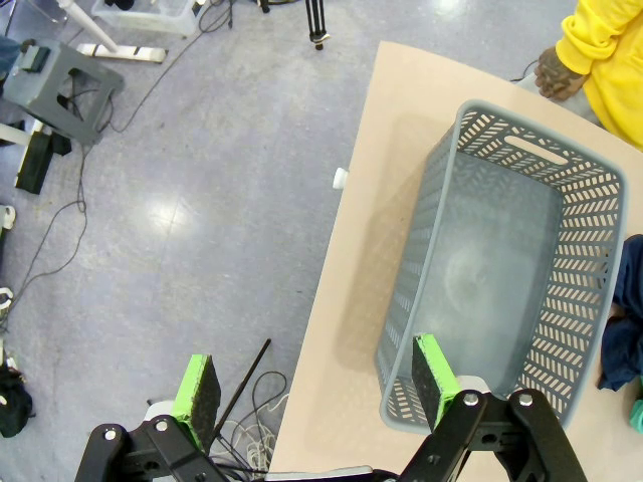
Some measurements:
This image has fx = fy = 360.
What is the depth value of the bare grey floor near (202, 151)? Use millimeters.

Around 1307 mm.

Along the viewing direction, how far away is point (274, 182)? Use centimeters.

Approximately 130.1 cm.

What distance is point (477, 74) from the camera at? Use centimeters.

41.5 cm or so.

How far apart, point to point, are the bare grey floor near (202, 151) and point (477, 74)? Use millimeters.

That's roughly 1114 mm.

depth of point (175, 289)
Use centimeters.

130.5 cm, roughly.

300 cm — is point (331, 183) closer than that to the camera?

Yes.

